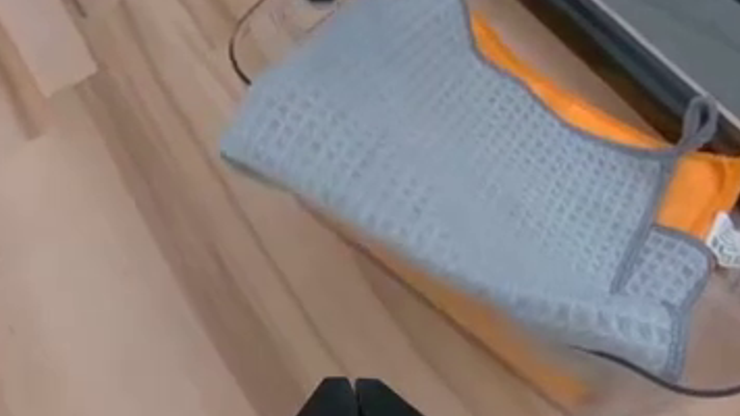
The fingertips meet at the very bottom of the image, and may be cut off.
Question: sideways offset the orange-yellow towel seen at x=585, y=119 vs gripper
Roughly is fine.
Answer: 15 cm right

Question: Would the gripper still be short of the orange-yellow towel seen at x=585, y=119 after advancing 40 cm in the direction it points?
Answer: no

Question: Wrist camera view: which way, up or down, to aim the gripper at the orange-yellow towel seen at x=585, y=119?
Answer: up

